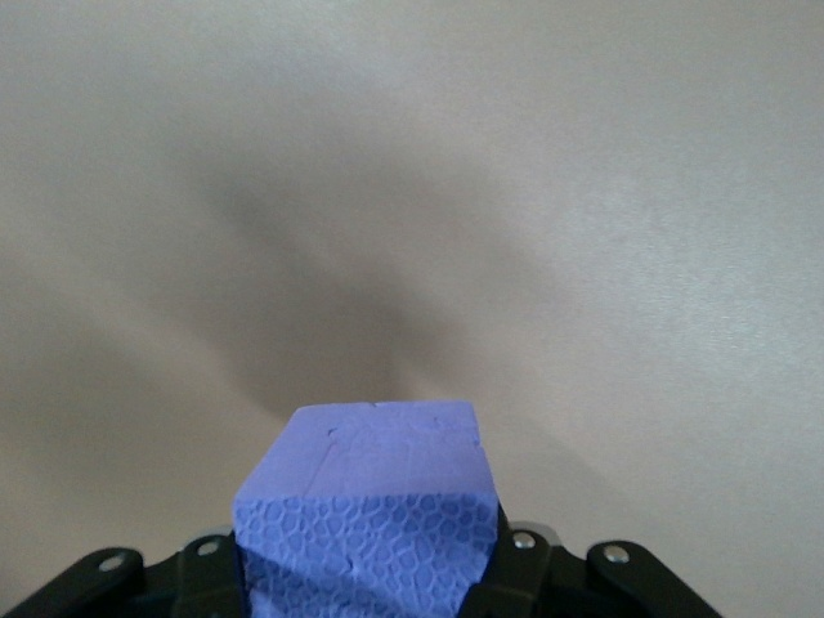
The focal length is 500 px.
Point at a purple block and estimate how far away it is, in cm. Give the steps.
Pixel: (367, 511)
Edge pixels: (233, 509), (496, 509)
Apparent size = 496 - 233 = 263 px
Actual size ≈ 5.7 cm
Distance from the camera = focal length * actual size / apparent size = 500 * 5.7 / 263 = 10.8 cm
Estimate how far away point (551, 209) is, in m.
0.21
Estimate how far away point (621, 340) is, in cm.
22.0
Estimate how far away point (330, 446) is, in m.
0.13
